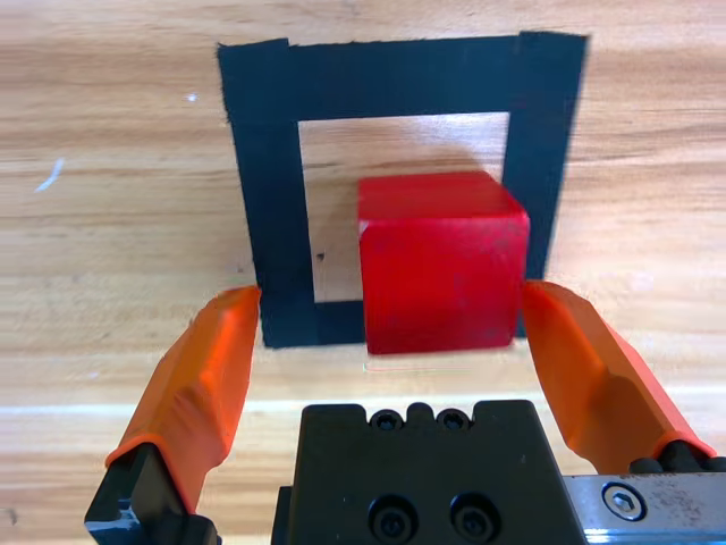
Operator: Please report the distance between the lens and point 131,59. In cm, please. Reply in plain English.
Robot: It's about 12.3 cm away.
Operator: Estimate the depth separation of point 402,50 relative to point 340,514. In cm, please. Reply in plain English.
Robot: I'd say 6.0 cm.
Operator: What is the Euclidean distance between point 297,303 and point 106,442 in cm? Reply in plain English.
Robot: roughly 11.4 cm
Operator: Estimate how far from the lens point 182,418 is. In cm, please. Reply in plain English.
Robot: I'd estimate 9.0 cm.
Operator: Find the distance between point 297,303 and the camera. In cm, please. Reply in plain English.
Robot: It's 16.2 cm away.
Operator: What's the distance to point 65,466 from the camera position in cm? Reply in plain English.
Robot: Roughly 20.1 cm.
